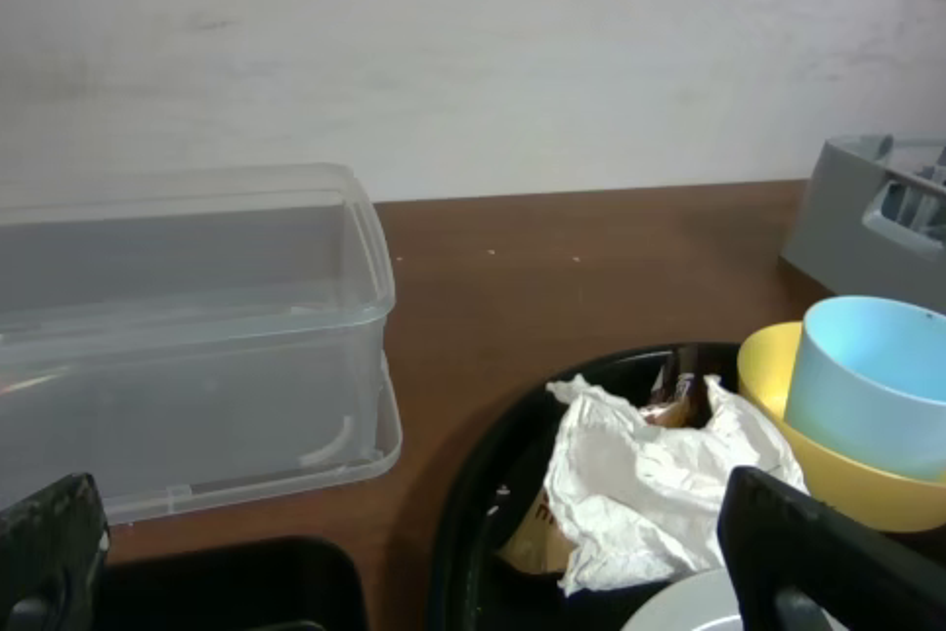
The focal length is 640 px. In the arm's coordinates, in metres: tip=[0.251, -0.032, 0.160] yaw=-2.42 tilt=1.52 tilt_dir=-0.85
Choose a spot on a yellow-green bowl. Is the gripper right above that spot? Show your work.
Yellow-green bowl: pixel (874, 485)
Where the gripper would land: below the picture
Offset right in the picture ~ 0.200 m
Offset up in the picture ~ 0.127 m
Picture right, in the arm's axes = (cos(yaw), sin(yaw)) = (cos(-2.42), sin(-2.42)) = (-0.751, -0.661)
Picture up, in the arm's axes = (-sin(yaw), cos(yaw)) = (0.661, -0.751)
Move = offset right * picture right + offset up * picture up = 0.200 * (-0.751, -0.661) + 0.127 * (0.661, -0.751) = (-0.066, -0.228) m
Goal = tip + move = (0.251, -0.032) + (-0.066, -0.228) = (0.185, -0.260) m
Distance to move = sqrt((-0.066)**2 + (-0.228)**2) = 0.237 m
Lined up (within 0.02 m)? 0.237 >= 0.02, so no
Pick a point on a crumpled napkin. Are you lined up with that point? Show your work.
Crumpled napkin: pixel (642, 475)
Where the gripper would land: below the picture
Offset right in the picture ~ 0.096 m
Offset up in the picture ~ 0.122 m
Picture right, in the arm's axes = (cos(yaw), sin(yaw)) = (cos(-2.42), sin(-2.42)) = (-0.751, -0.661)
Picture up, in the arm's axes = (-sin(yaw), cos(yaw)) = (0.661, -0.751)
Move = offset right * picture right + offset up * picture up = 0.096 * (-0.751, -0.661) + 0.122 * (0.661, -0.751) = (0.009, -0.155) m
Goal = tip + move = (0.251, -0.032) + (0.009, -0.155) = (0.260, -0.187) m
Distance to move = sqrt(0.009**2 + (-0.155)**2) = 0.155 m
Lined up (within 0.02 m)? 0.155 >= 0.02, so no
